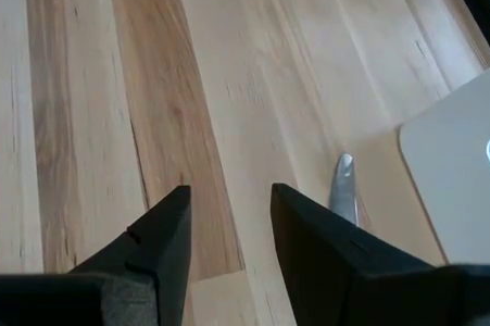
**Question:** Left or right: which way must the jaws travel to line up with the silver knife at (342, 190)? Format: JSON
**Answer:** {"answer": "right"}

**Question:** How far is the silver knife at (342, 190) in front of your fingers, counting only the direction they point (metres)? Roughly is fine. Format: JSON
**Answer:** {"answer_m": 0.09}

